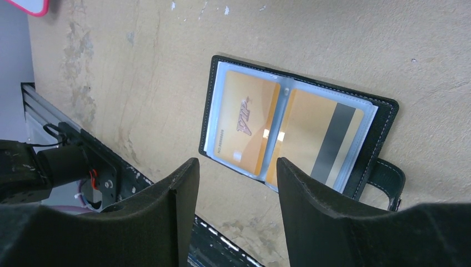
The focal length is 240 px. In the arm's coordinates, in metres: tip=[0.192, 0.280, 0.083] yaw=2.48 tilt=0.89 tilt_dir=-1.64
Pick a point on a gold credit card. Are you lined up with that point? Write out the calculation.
Gold credit card: at (250, 93)
Where the gripper would land if lowered straight down: (282, 143)
Gap right in the image ≈ -0.029 m
Gap up in the image ≈ 0.041 m
Image right, in the arm's axes = (cos(yaw), sin(yaw)) = (cos(2.48), sin(2.48)) = (-0.789, 0.614)
Image up, in the arm's axes = (-sin(yaw), cos(yaw)) = (-0.614, -0.789)
Move = gap right × image right + gap up × image up = -0.029 × (-0.789, 0.614) + 0.041 × (-0.614, -0.789) = (-0.002, -0.050) m
New position = tip + move = (0.192, 0.280) + (-0.002, -0.050) = (0.190, 0.230) m
Length of the move = √((-0.002)² + (-0.050)²) = 0.050 m
Lined up (within 0.02 m)? 0.050 ≥ 0.02, so no
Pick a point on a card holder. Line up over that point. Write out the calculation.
Card holder: at (305, 107)
Where the gripper would land if lowered straight down: (282, 143)
Gap right in the image ≈ 0.019 m
Gap up in the image ≈ 0.031 m
Image right, in the arm's axes = (cos(yaw), sin(yaw)) = (cos(2.48), sin(2.48)) = (-0.789, 0.614)
Image up, in the arm's axes = (-sin(yaw), cos(yaw)) = (-0.614, -0.789)
Move = gap right × image right + gap up × image up = 0.019 × (-0.789, 0.614) + 0.031 × (-0.614, -0.789) = (-0.034, -0.013) m
New position = tip + move = (0.192, 0.280) + (-0.034, -0.013) = (0.158, 0.267) m
Length of the move = √((-0.034)² + (-0.013)²) = 0.036 m
Lined up to begin with (within 0.02 m)? 0.036 ≥ 0.02, so no
